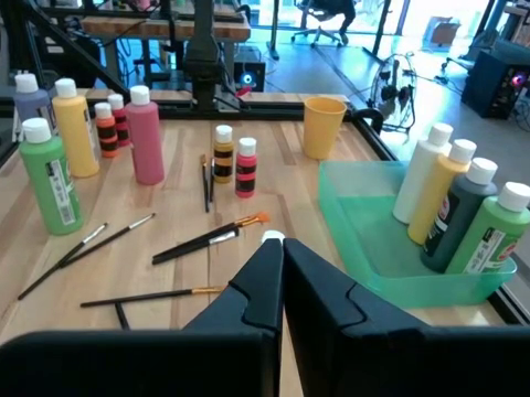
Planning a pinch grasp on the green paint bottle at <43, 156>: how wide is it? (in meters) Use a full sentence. The green paint bottle at <43, 156> has a width of 0.048 m.
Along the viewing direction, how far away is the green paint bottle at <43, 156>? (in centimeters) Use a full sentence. The green paint bottle at <43, 156> sits 43.1 cm from the camera.
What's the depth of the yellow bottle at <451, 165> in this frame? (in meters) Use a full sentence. The z-distance from the camera to the yellow bottle at <451, 165> is 0.461 m.
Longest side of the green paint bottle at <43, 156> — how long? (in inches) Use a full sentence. The span of the green paint bottle at <43, 156> along its longest direction is 6.4 in.
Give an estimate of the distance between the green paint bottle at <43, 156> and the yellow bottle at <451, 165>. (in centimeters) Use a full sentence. The segment joining the green paint bottle at <43, 156> and the yellow bottle at <451, 165> has a length of 51.3 cm.
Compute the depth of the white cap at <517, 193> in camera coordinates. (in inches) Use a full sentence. The estimated depth of the white cap at <517, 193> from the camera is 14.5 in.
